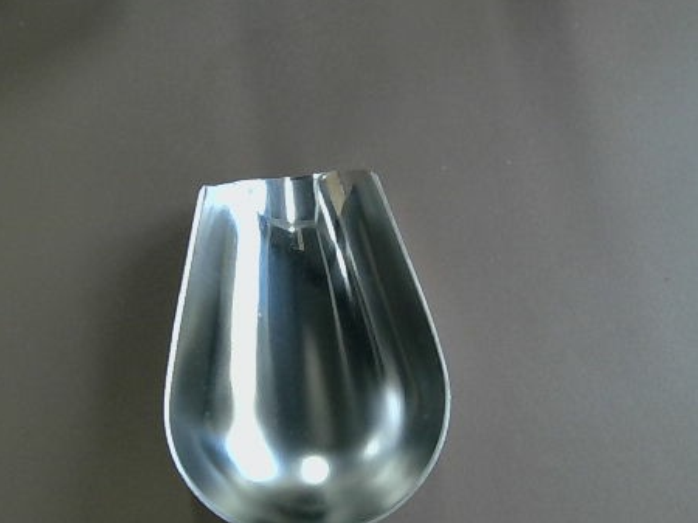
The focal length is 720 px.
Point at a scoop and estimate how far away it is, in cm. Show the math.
Pixel: (306, 396)
Edge pixels: (168, 435), (444, 435)
Span in the image = 444 - 168 = 276 px
Actual span ~ 9.4 cm
Distance = focal length * actual span / span in the image = 720 * 9.4 / 276 = 24.5 cm
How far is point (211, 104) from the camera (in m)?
0.31
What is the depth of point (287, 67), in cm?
31.0
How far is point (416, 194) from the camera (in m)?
0.30
